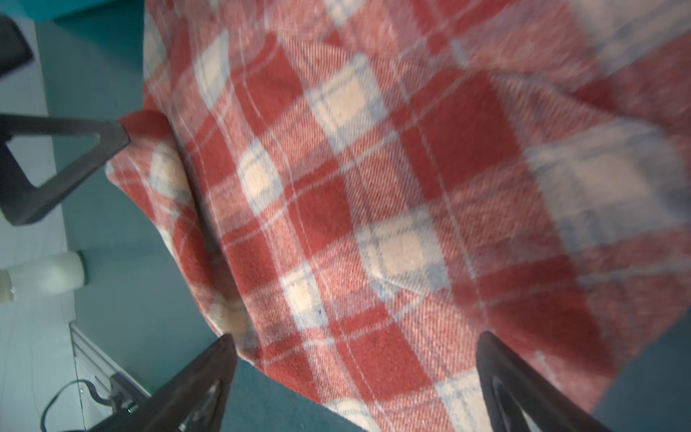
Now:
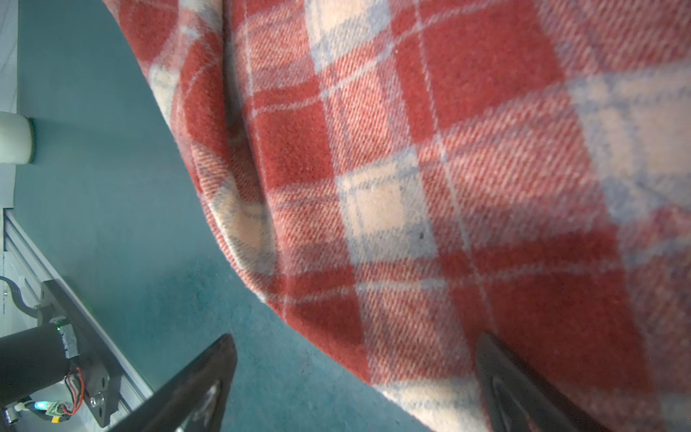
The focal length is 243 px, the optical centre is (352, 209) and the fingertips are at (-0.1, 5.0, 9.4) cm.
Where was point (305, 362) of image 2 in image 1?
[291, 399]
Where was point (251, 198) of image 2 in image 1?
[235, 297]
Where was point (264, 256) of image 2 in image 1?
[249, 335]
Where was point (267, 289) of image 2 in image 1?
[253, 357]
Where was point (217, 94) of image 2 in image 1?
[199, 246]
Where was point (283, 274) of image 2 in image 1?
[261, 345]
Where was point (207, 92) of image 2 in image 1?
[192, 248]
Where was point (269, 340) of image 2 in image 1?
[269, 387]
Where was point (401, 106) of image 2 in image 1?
[297, 238]
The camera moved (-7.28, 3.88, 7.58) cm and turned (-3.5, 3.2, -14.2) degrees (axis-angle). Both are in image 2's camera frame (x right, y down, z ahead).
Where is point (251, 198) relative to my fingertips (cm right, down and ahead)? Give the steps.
In image 1: (235, 297)
Lens distortion: small, but non-square pixels can throw off triangulation
Depth by eye: about 13.4 cm
Right of the camera = (x - centre x) * depth / focal length = (251 - 352) * 13.4 / 243 = -5.6 cm
Down from the camera = (y - centre y) * depth / focal length = (198 - 209) * 13.4 / 243 = -0.6 cm
From the fingertips = (right, down, depth) - fingertips = (-5.6, -0.6, 13.4) - (-0.1, 5.0, 9.4) = (-5.5, -5.6, 4.0) cm
Between the fingers? no
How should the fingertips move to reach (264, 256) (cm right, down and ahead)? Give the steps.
In image 1: (249, 335)
Lens distortion: small
Without the rotation = (249, 335) rotated by (3.5, -3.2, 14.2) degrees = (209, 290)
Parallax in x = 209 - 264 = -55 px
Pixels from centre = 209 - 352 = -143 px
Depth = (focal length * move right - pixels from centre * move ahead) / parallax = (243 * (-7.28) - (-143) * 7.58) / (-55) = (-1769.04 - (-1083.94)) / (-55) = -685.1 / (-55) = 12.5 cm
Right of the camera = (x - centre x) * depth / focal length = (264 - 352) * 12.5 / 243 = -4.5 cm
Down from the camera = (y - centre y) * depth / focal length = (256 - 209) * 12.5 / 243 = 2.4 cm
From the fingertips = (right, down, depth) - fingertips = (-4.5, 2.4, 12.5) - (-0.1, 5.0, 9.4) = (-4.4, -2.6, 3.1) cm
Between the fingers? no
